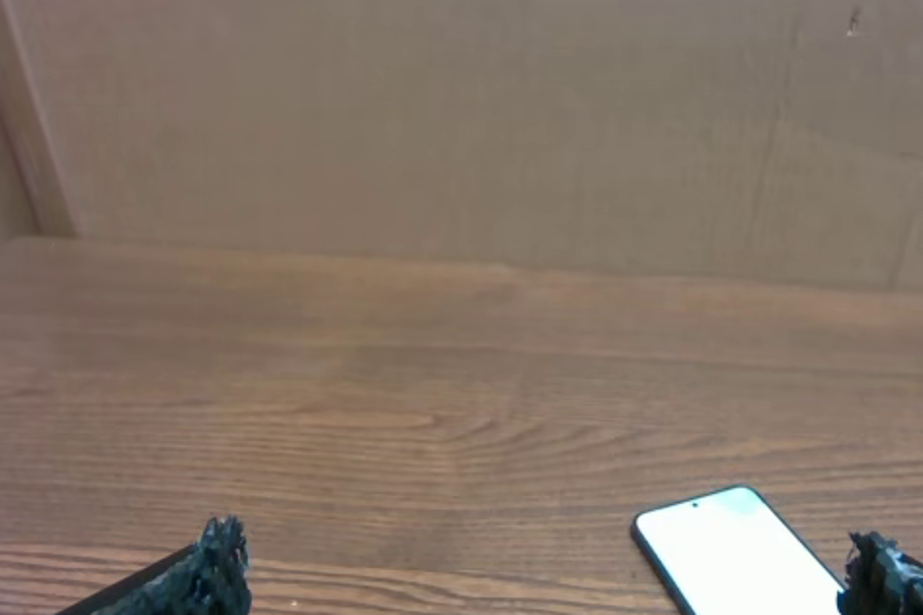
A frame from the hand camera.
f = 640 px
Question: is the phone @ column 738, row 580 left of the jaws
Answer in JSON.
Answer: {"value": false}

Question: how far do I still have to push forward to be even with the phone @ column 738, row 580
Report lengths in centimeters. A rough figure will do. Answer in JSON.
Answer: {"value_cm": 15}

